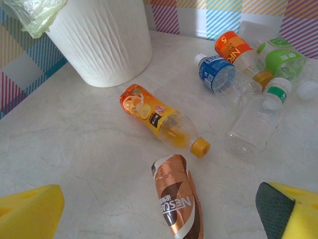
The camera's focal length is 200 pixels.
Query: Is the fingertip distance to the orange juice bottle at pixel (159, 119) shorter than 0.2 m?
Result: no
